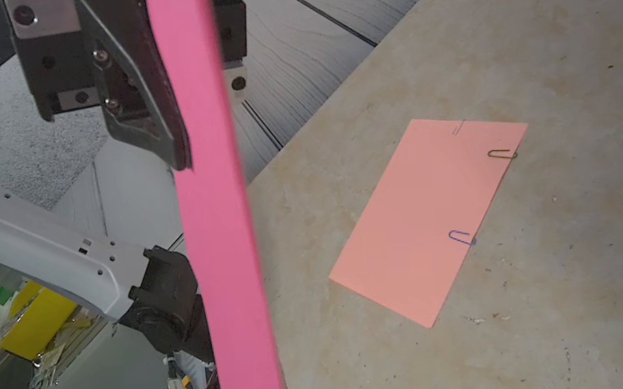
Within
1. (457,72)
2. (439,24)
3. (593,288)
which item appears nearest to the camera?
(593,288)

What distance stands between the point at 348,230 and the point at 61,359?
2.283ft

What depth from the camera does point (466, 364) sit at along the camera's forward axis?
0.37 meters

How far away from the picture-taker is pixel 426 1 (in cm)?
67.5

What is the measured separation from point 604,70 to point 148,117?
1.338 feet

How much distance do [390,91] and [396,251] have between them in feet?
0.77

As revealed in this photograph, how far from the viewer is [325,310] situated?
498 millimetres

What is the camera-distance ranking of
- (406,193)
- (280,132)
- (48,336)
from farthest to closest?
(48,336), (280,132), (406,193)

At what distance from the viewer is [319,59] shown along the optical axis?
72.0cm

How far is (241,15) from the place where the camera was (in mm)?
209

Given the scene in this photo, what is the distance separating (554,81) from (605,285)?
19.9cm

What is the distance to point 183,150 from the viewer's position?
14.8cm

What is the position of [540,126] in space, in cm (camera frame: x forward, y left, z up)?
(43.2, -21.1, 6.0)

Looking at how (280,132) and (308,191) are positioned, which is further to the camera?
(280,132)

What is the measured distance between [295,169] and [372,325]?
28.7 cm

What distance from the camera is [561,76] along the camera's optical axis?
44.4 centimetres

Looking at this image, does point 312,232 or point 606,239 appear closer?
point 606,239

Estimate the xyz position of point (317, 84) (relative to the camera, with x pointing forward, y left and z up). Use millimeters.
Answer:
(738, -9, 166)

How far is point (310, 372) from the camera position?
18.46 inches

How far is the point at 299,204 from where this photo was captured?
0.63 m

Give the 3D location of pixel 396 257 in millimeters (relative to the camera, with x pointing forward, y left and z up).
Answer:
(469, -84, -58)

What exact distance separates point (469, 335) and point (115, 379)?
570mm

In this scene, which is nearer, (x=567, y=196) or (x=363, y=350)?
(x=567, y=196)
